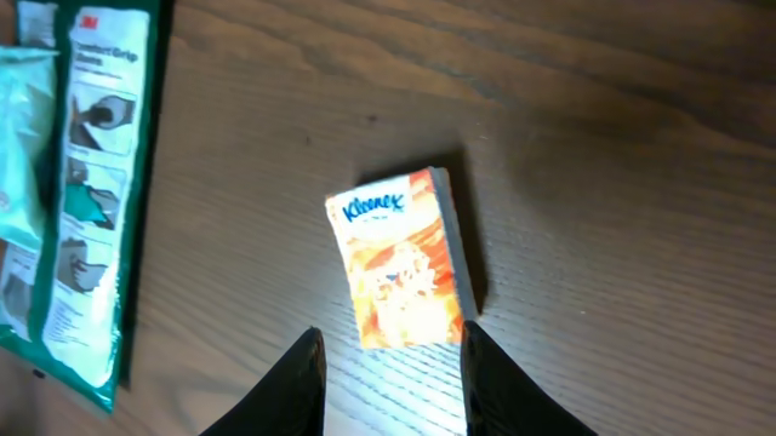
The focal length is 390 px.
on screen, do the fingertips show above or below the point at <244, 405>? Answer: Above
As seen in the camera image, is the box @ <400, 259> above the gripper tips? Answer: Yes
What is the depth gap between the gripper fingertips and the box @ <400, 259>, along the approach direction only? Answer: Around 7.1 centimetres
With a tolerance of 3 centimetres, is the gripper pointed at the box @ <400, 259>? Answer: Yes
